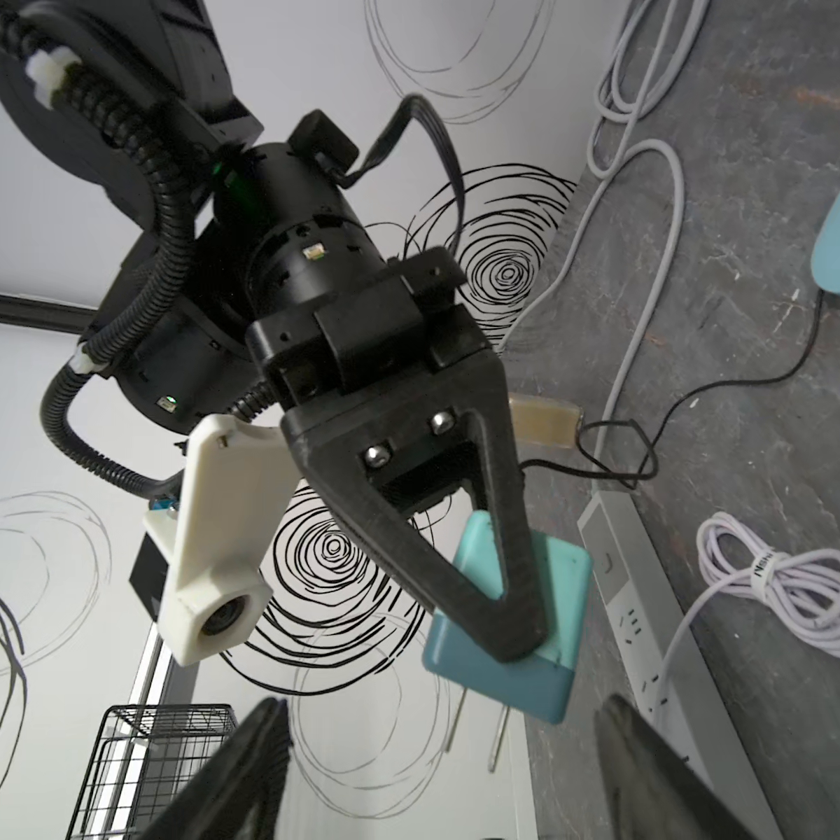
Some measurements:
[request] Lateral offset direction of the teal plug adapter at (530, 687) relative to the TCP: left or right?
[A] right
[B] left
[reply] [A] right
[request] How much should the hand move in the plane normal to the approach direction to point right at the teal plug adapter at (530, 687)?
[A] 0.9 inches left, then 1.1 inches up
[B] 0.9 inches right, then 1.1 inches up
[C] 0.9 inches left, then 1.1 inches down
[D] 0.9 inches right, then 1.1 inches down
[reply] [D] 0.9 inches right, then 1.1 inches down
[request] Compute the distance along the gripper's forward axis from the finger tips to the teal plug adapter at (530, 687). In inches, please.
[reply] 0.9 inches
